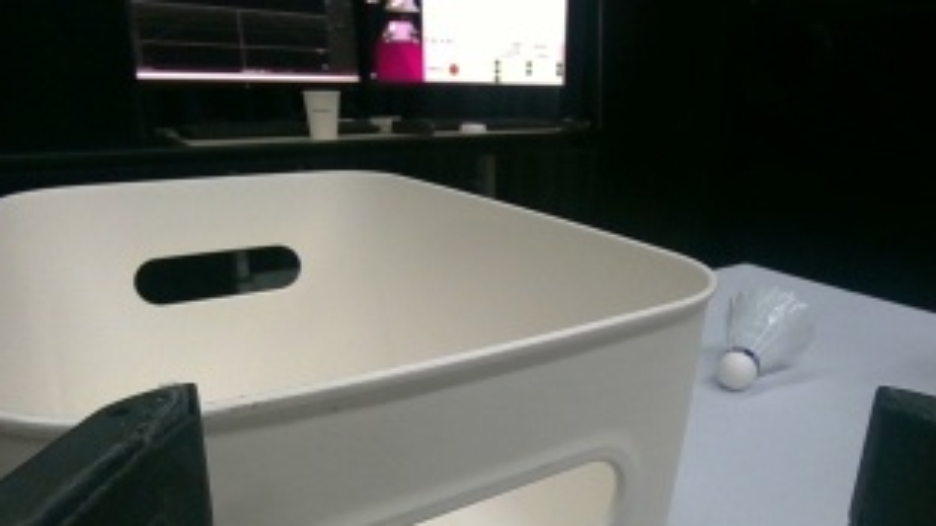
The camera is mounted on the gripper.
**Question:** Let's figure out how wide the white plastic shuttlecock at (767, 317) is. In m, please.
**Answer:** 0.055 meters

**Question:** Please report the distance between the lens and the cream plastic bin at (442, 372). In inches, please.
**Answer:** 4.8 inches

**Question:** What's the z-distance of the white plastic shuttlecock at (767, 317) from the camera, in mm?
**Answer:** 470 millimeters

